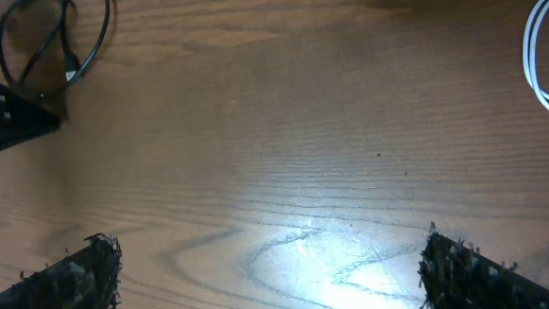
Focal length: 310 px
Question: What's the z-distance of pixel (x=514, y=212) from the camera?
Answer: 238 millimeters

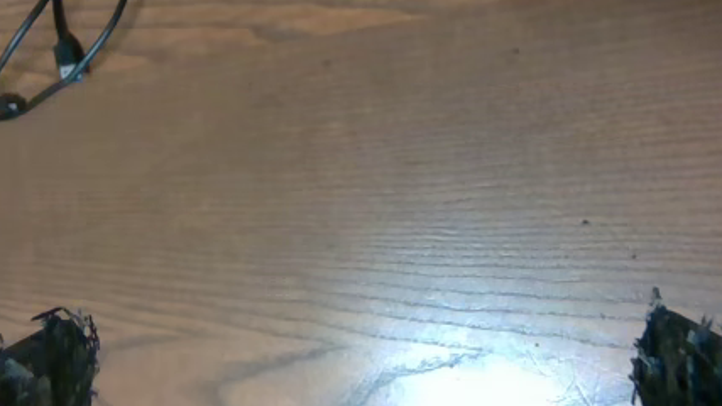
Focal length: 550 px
Question: What's the z-distance of pixel (x=340, y=356) from the camera?
Answer: 324 millimeters

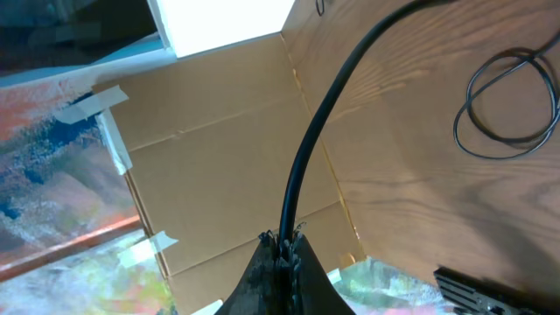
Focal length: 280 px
Question: What's the z-distance of pixel (x=141, y=220) from the camera?
Answer: 817 millimeters

